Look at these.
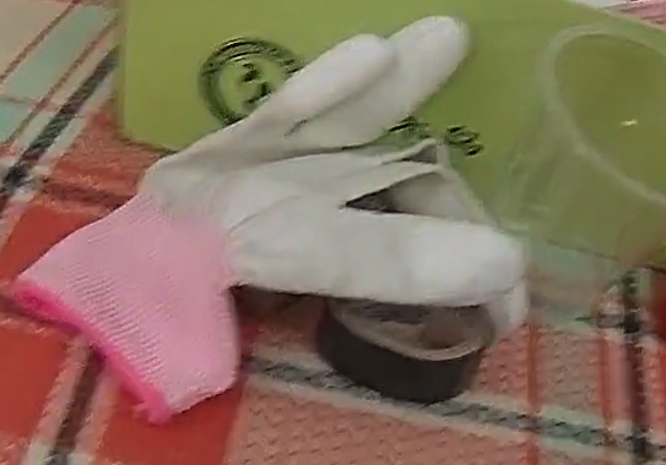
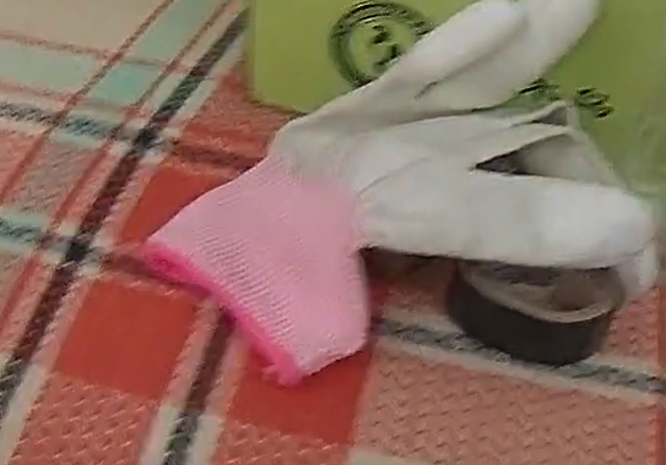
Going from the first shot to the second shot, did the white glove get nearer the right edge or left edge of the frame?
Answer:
right edge
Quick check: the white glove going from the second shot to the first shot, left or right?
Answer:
left
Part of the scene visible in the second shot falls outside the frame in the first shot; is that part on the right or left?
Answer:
left
